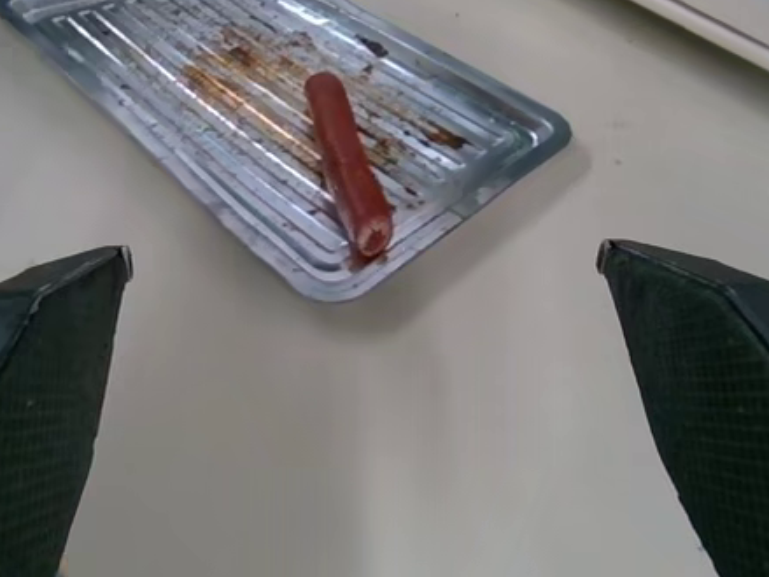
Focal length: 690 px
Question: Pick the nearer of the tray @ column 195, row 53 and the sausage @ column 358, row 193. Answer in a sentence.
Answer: Between the tray @ column 195, row 53 and the sausage @ column 358, row 193, the one that comes first in depth is the sausage.

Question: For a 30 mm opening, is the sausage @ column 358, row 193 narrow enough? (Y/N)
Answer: Y

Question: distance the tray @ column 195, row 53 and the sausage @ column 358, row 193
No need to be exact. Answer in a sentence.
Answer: The segment joining the tray @ column 195, row 53 and the sausage @ column 358, row 193 has a length of 14 cm.

